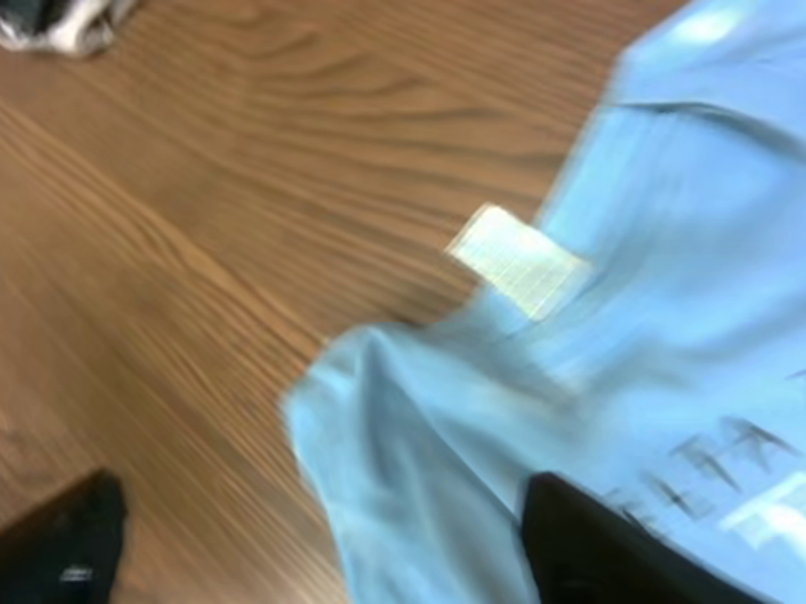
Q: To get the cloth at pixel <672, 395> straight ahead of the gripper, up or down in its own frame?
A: down
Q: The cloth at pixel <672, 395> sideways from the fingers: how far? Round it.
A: 12 cm right
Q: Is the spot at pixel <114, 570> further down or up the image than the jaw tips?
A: down
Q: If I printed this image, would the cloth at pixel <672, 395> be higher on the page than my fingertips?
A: yes
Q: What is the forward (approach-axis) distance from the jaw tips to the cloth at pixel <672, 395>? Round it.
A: 9 cm
